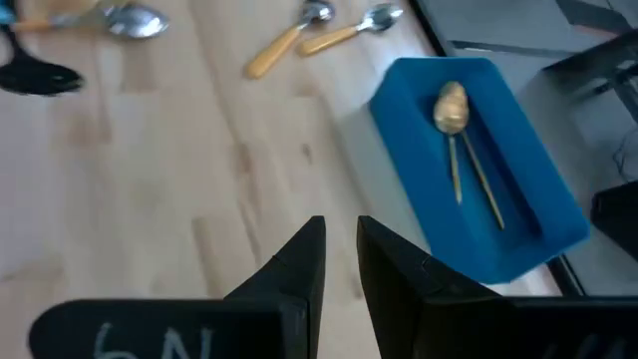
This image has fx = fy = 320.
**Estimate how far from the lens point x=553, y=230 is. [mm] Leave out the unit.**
402

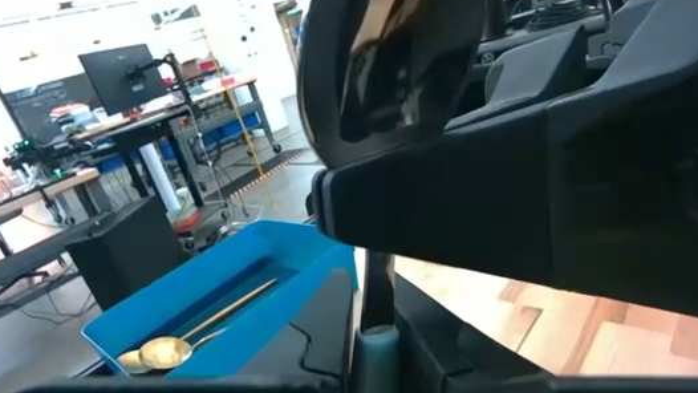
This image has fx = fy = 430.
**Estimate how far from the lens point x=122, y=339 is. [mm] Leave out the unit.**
456

